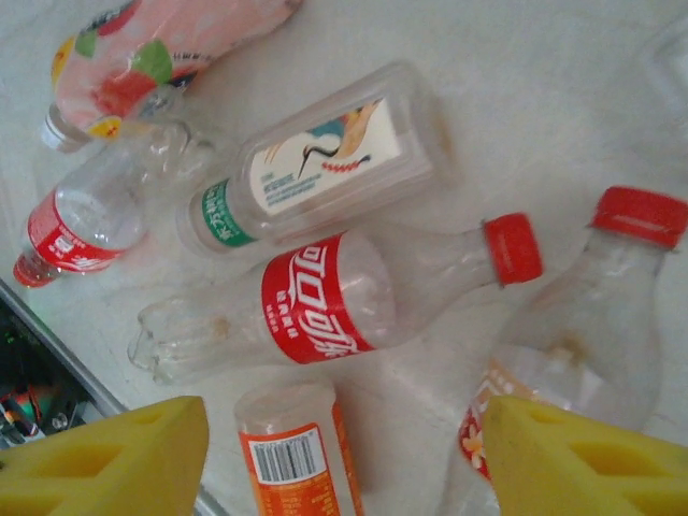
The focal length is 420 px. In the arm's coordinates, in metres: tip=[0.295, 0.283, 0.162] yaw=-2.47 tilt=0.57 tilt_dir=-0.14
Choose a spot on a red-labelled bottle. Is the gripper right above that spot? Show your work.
Red-labelled bottle: pixel (324, 302)
Where the gripper would land: (456, 310)
Error right in the image ≈ -0.049 m
Error up in the image ≈ 0.011 m
Image right, in the arm's axes = (cos(yaw), sin(yaw)) = (cos(-2.47), sin(-2.47)) = (-0.783, -0.622)
Image up, in the arm's axes = (-sin(yaw), cos(yaw)) = (0.622, -0.783)
Move = error right × image right + error up × image up = -0.049 × (-0.783, -0.622) + 0.011 × (0.622, -0.783) = (0.045, 0.022) m
New position = tip + move = (0.295, 0.283) + (0.045, 0.022) = (0.340, 0.305) m
Length of the move = √(0.045² + 0.022²) = 0.050 m
Lined up (within 0.02 m)? 0.050 ≥ 0.02, so no
